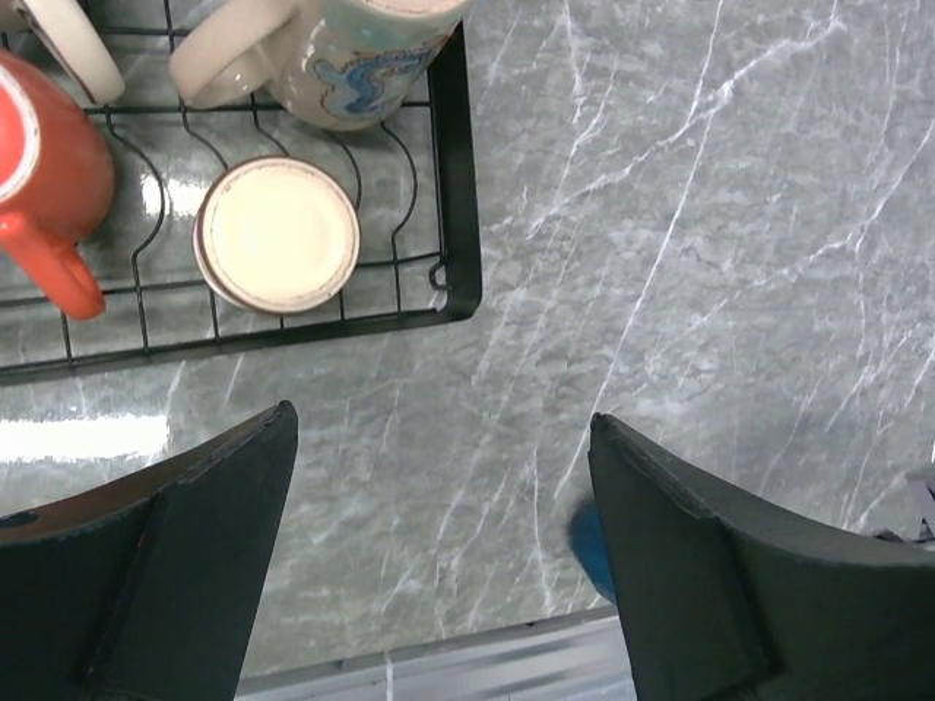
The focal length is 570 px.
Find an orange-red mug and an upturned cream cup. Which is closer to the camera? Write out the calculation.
Orange-red mug: at (44, 161), depth ≈ 19.9 cm
Upturned cream cup: at (278, 234), depth ≈ 23.9 cm
Depths: 19.9 < 23.9
Answer: orange-red mug
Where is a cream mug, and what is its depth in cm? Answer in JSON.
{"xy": [351, 59], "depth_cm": 22.8}
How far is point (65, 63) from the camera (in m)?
0.21
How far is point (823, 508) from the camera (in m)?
0.58
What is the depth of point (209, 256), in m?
0.23
